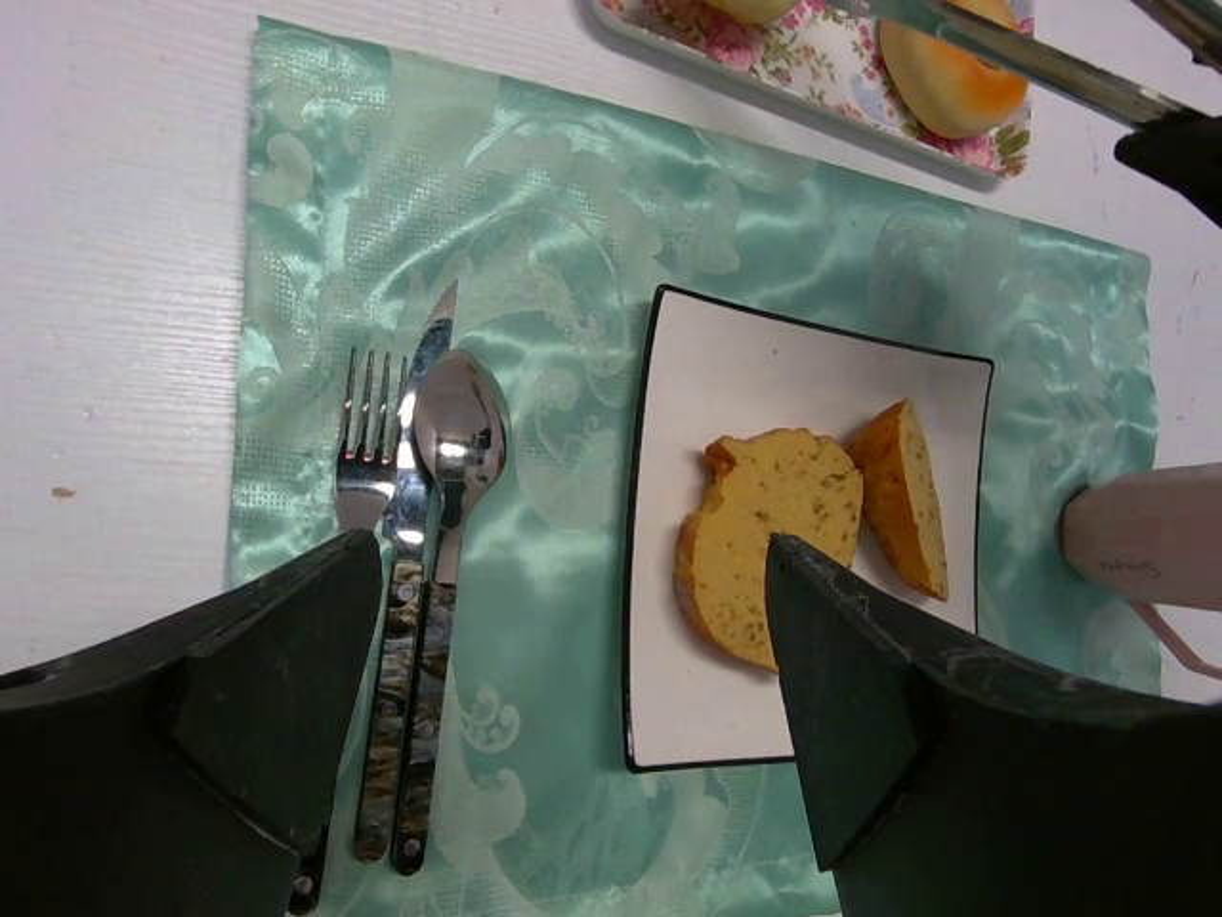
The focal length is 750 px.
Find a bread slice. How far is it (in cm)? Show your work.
Position in the image: (791, 482)
Edge pixels: (731, 651), (803, 429)
Size in pixels = √((803 - 731)² + (651 - 429)²) = 233 px
Physical size ≈ 10.7 cm
Depth = focal length · physical size / size in pixels = 750 · 10.7 / 233 = 34.4 cm
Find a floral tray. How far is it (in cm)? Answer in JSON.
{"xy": [816, 58], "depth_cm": 40.9}
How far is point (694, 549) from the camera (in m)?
0.32
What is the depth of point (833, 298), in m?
0.40
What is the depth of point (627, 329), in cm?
35.0
